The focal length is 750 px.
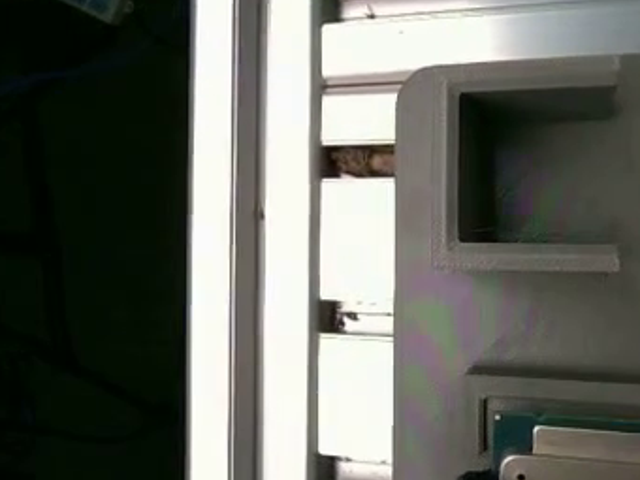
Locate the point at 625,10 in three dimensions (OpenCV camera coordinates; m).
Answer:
(0.053, -0.040, 0.129)

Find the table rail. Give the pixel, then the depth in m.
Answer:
(260, 138), 0.144 m

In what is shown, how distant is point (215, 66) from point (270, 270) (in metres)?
0.04

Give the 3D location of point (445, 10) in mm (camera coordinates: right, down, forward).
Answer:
(23, -43, 138)

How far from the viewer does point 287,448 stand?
0.467 feet

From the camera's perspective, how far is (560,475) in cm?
12.8

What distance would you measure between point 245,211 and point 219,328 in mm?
23

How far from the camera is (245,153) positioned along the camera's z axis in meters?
0.14

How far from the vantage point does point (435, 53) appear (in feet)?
0.46

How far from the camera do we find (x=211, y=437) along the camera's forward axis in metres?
0.14

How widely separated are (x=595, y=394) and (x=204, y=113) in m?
0.09

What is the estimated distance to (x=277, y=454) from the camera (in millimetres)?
143

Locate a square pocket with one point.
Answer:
(533, 187)

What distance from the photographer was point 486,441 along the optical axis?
0.420 feet

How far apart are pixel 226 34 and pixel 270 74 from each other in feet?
0.04

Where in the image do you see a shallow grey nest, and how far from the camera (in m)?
(610, 390), 0.125 m

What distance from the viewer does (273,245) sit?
143mm
